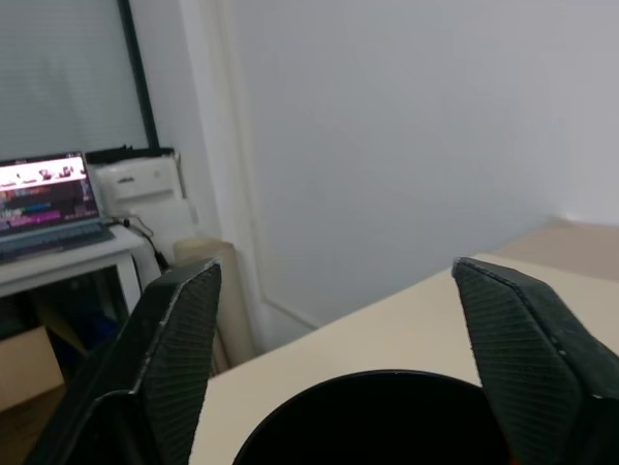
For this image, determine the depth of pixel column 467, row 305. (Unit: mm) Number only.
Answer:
98
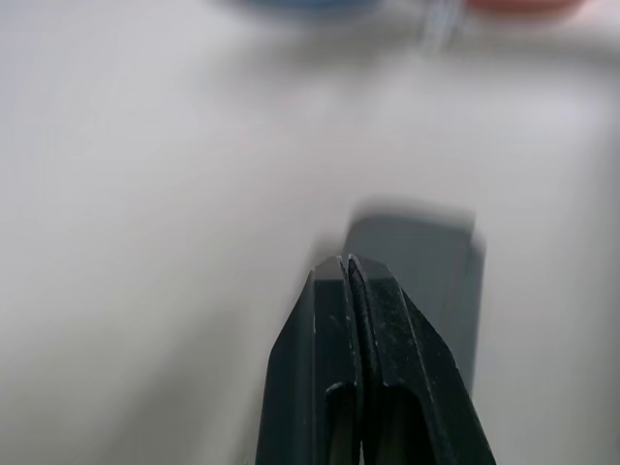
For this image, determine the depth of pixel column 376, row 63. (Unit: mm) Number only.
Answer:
270
